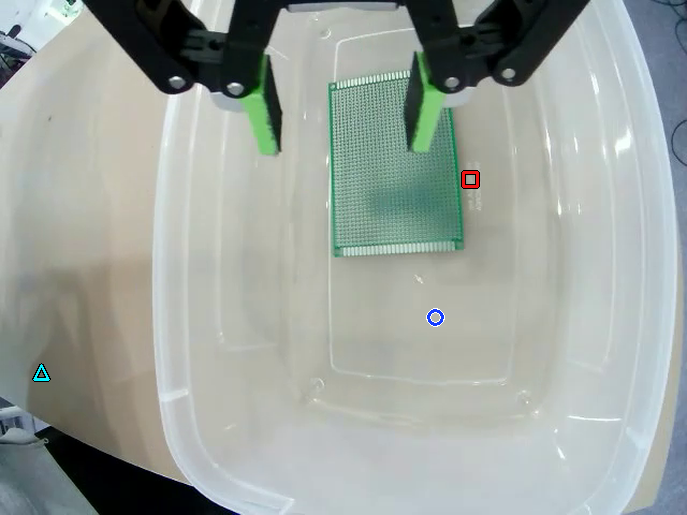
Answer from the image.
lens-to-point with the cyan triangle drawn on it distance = 0.366 m
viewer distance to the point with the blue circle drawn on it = 0.221 m
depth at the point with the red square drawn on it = 0.220 m
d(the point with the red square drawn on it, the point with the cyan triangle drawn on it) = 0.518 m
